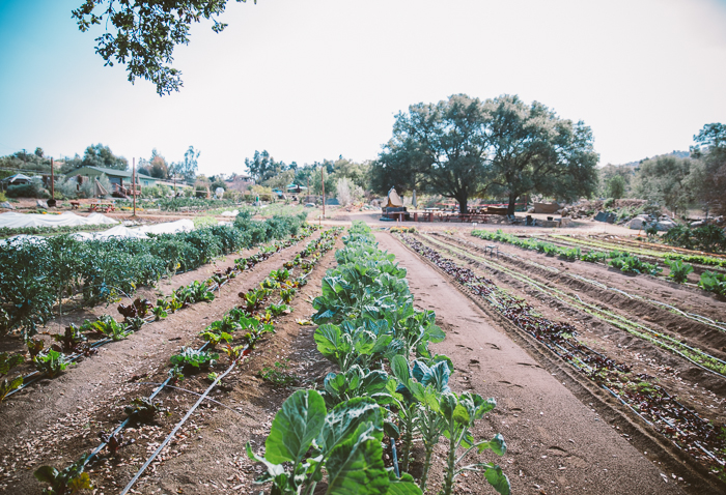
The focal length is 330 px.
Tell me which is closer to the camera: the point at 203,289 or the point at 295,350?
the point at 295,350

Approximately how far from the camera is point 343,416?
1.39 meters

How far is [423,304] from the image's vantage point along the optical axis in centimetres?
711

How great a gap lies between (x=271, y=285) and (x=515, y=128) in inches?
1311

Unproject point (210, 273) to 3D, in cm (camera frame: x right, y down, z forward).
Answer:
(-448, 77, 952)

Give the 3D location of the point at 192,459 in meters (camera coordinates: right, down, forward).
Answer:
(-1.32, 1.65, 2.52)

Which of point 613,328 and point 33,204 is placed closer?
point 613,328

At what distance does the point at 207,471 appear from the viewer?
243 centimetres

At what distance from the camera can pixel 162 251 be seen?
7.71 meters

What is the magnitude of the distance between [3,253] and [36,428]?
330 cm

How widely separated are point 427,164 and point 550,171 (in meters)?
12.0

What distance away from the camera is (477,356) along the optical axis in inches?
187

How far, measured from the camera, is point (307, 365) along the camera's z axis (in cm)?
437

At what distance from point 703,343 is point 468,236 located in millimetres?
16308

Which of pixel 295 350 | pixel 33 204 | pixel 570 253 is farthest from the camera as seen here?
pixel 33 204

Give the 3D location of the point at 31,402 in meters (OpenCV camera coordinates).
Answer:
(-3.31, 1.55, 3.25)

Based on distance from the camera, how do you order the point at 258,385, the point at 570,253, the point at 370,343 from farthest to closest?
the point at 570,253 → the point at 258,385 → the point at 370,343

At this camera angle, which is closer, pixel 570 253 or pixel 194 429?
pixel 194 429

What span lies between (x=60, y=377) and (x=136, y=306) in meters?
1.83

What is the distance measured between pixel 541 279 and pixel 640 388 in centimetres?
627

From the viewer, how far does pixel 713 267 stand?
11844 millimetres

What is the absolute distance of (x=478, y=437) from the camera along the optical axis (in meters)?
3.03

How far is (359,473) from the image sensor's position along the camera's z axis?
1.15m
